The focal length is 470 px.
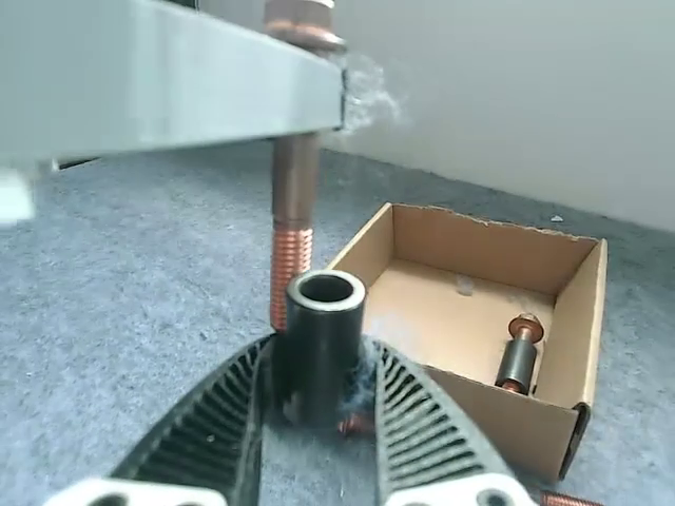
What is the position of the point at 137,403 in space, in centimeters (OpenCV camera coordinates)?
(-12.3, 8.7, 27.7)

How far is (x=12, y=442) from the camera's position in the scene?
257mm

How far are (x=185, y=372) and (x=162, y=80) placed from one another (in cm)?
26.6

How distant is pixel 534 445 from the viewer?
21.5 centimetres

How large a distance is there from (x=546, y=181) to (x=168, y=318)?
1.191 ft

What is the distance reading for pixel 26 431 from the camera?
26.3cm

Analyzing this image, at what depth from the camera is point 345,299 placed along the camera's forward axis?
0.11 meters

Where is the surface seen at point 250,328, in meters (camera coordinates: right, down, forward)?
(-0.069, 0.052, 0.328)

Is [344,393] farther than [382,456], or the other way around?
[344,393]

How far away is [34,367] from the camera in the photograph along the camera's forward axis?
306mm

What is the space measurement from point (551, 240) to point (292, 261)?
250 mm

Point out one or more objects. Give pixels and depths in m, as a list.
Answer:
- open bore [322, 292]: 0.115 m

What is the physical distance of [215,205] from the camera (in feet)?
1.64

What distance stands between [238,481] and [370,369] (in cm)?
4.2

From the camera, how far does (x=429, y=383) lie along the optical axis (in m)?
0.10

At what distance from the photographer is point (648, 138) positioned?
393 mm

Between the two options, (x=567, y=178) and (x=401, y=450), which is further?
(x=567, y=178)

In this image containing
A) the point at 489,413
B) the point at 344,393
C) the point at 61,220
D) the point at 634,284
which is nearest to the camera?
the point at 344,393
